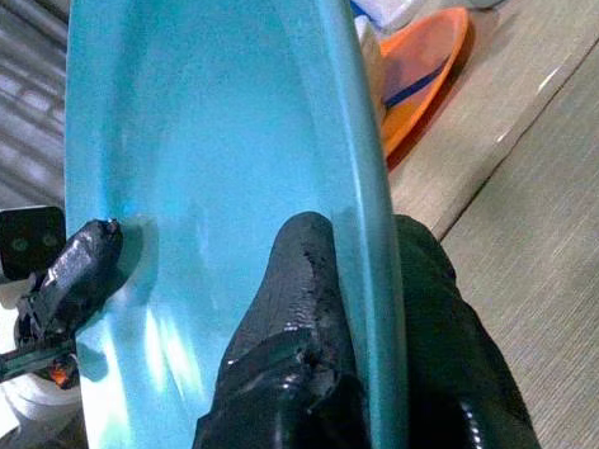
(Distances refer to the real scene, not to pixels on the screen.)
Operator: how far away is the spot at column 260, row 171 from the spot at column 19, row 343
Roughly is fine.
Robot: 22 centimeters
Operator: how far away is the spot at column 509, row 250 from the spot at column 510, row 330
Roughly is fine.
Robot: 4 centimeters
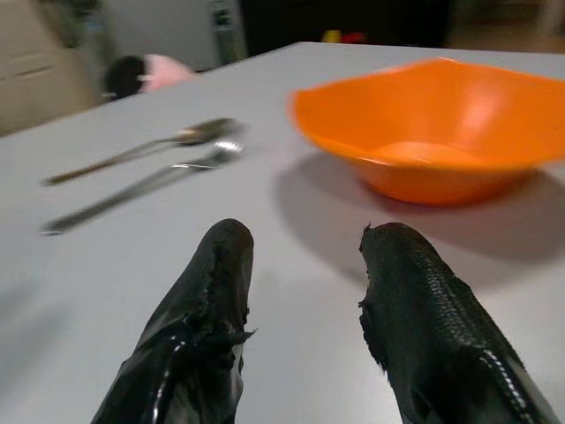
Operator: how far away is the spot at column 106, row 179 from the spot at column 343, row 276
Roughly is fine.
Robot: 24 centimeters
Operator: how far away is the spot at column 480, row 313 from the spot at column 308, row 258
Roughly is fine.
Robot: 15 centimeters
